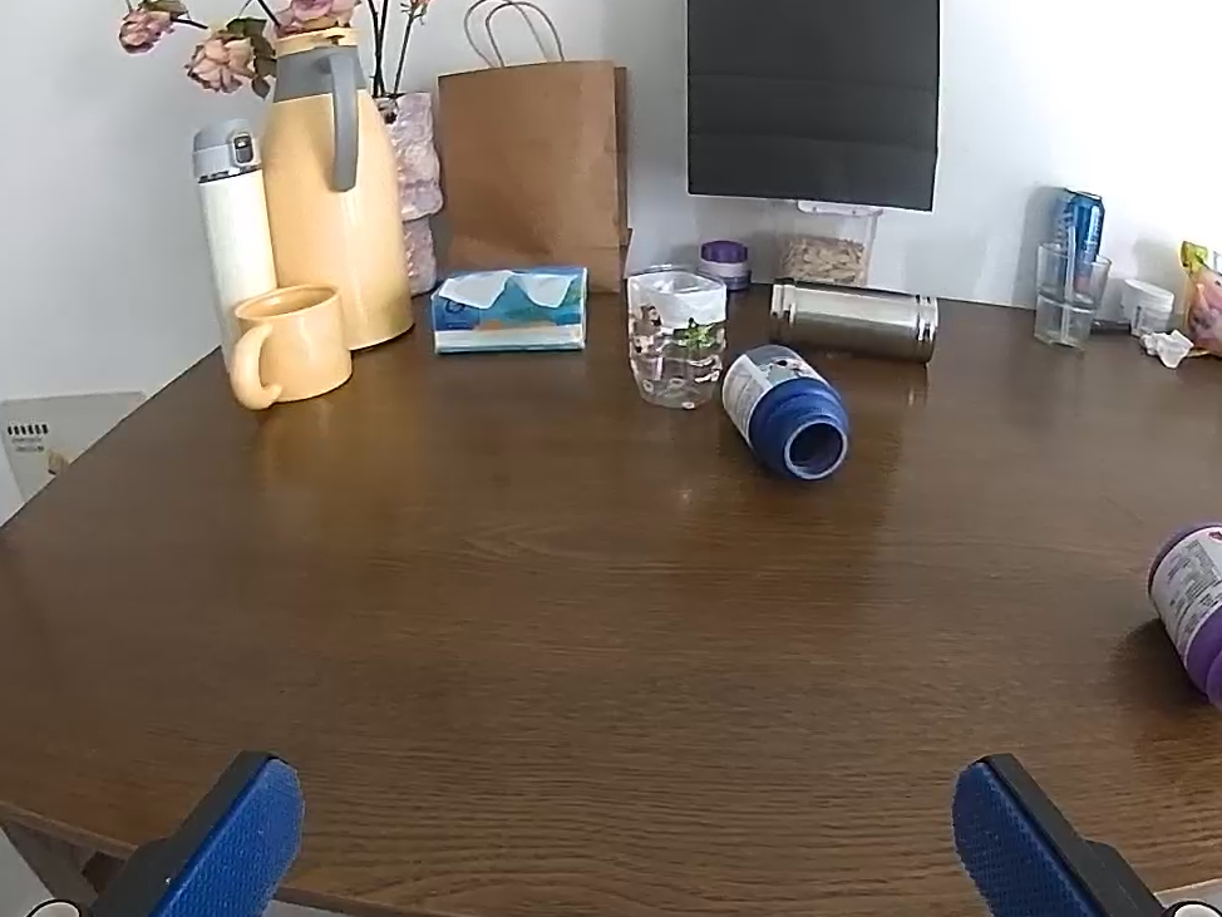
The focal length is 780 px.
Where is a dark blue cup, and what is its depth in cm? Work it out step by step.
Location: (788, 414)
Opposite edges: (749, 451), (823, 377)
Span in the image = √((823 - 749)² + (451 - 377)²) = 105 px
Real span ≈ 6.3 cm
Distance = focal length × real span / span in the image = 780 × 6.3 / 105 = 46.8 cm
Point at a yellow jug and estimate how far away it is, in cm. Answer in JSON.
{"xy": [330, 201], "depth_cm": 58.6}
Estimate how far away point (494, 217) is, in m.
0.800
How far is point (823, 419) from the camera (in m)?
0.424
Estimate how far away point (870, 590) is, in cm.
37.4
